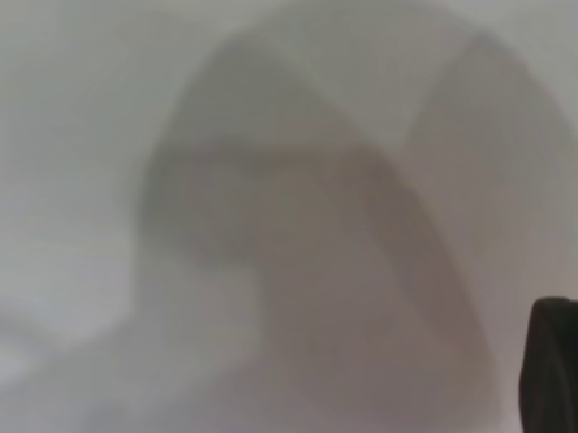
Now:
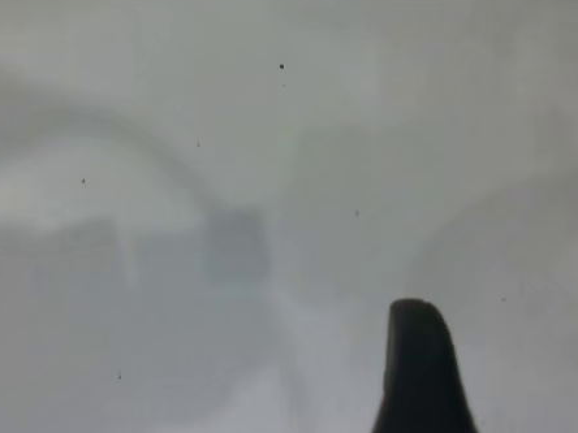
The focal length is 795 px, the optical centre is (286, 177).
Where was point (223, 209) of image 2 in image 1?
[183, 396]
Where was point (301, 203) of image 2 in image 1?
[276, 392]
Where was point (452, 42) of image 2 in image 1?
[440, 213]
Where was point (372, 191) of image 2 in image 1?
[357, 381]
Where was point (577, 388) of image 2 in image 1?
out of view
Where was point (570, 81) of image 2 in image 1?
[553, 268]
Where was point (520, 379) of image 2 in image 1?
out of view
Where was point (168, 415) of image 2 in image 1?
out of view
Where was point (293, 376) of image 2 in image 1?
out of view
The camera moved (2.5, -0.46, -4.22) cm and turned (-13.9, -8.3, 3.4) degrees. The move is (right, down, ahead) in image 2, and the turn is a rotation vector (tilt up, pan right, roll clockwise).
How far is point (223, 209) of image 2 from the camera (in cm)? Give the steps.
Same point in image 1: (183, 396)
Lens distortion: small
Without the rotation = (183, 396) rotated by (13.9, 8.3, -3.4) degrees = (308, 199)
Shift in x = 308 − 223 = 85 px
Pixels from centre = 308 − 286 = 22 px
Depth = (focal length × move right − pixels from centre × move ahead) / shift = (795 × 2.5 − 22 × (-4.22)) / 85 = (1987.5 − (-92.84)) / 85 = 2080.34 / 85 = 24.5 cm
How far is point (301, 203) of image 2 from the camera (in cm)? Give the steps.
Same point in image 1: (276, 392)
Lens distortion: small
Without the rotation = (276, 392) rotated by (13.9, 8.3, -3.4) degrees = (397, 192)
Shift in x = 397 − 301 = 96 px
Pixels from centre = 397 − 286 = 111 px
Depth = (focal length × move right − pixels from centre × move ahead) / shift = (795 × 2.5 − 111 × (-4.22)) / 96 = (1987.5 − (-468.42)) / 96 = 2455.92 / 96 = 25.6 cm
